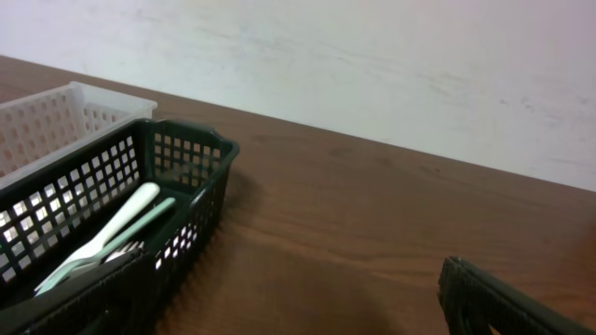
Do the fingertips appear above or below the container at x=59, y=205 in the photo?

below

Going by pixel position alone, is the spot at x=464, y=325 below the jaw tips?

yes

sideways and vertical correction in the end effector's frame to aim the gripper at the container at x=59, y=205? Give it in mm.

202 left, 65 down

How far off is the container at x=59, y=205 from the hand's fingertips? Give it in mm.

256

